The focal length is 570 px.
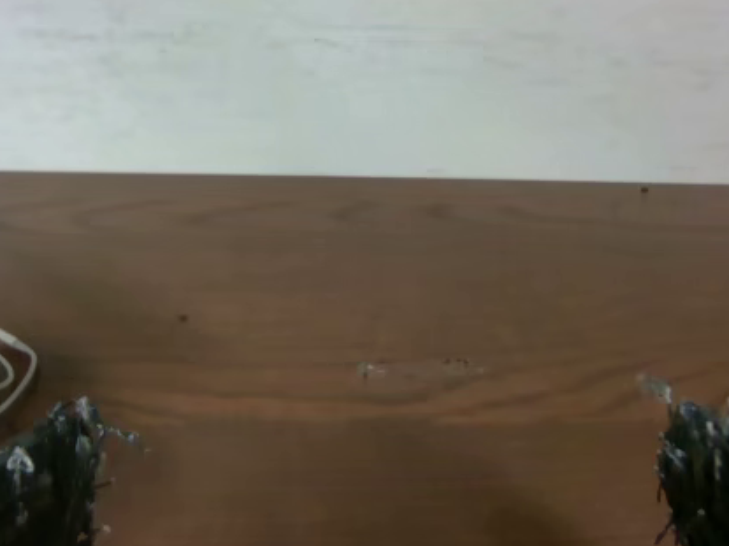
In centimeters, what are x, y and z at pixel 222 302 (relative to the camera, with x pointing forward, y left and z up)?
(41.6, 10.3, -2.1)

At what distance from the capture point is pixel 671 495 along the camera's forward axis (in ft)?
0.306

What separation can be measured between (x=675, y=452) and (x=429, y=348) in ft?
0.959

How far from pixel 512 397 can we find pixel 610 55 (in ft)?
1.290

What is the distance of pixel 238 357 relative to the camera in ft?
1.210

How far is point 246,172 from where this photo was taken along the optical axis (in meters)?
0.610

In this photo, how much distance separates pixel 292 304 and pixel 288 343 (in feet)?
0.145

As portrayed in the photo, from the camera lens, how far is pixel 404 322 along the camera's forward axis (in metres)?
0.406

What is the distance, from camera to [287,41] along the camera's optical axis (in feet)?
1.772

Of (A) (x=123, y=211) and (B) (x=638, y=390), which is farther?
(A) (x=123, y=211)

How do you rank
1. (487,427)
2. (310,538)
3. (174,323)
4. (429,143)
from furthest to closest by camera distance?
1. (429,143)
2. (174,323)
3. (487,427)
4. (310,538)

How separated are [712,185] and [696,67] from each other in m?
0.142

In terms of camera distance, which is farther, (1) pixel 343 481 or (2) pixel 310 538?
(1) pixel 343 481

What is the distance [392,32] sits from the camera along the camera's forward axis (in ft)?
1.770

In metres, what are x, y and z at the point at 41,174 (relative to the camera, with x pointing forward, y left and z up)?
(0.592, 0.339, 0.103)

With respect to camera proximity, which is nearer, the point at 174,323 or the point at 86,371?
the point at 86,371

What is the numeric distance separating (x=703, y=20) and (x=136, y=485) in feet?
2.046

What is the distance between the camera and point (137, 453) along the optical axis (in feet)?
0.990

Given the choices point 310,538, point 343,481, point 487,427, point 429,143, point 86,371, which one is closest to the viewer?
point 310,538

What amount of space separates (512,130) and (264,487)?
17.72 inches

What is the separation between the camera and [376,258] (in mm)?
478

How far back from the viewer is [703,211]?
58.1 cm

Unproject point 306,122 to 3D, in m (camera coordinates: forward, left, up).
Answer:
(0.583, 0.060, 0.156)
